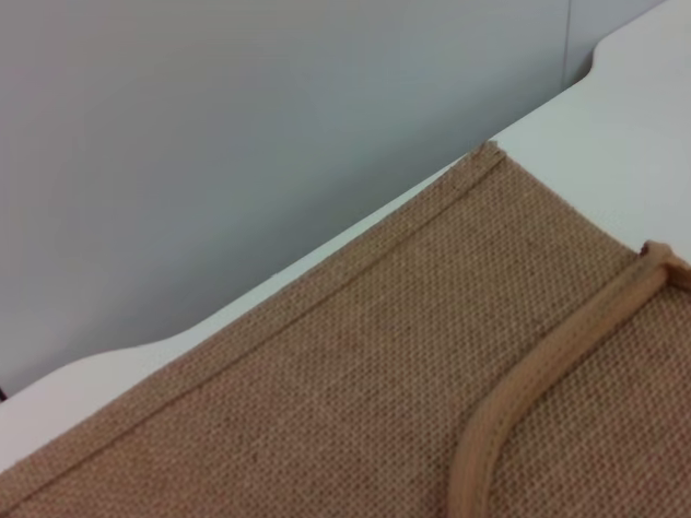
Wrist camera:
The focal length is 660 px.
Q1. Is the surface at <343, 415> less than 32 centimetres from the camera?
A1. yes

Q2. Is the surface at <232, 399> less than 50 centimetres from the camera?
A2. yes

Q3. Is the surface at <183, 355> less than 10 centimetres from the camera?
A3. no

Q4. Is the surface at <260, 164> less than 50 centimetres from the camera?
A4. yes

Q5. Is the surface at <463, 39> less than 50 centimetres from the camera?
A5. yes

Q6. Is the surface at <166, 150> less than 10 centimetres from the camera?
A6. no

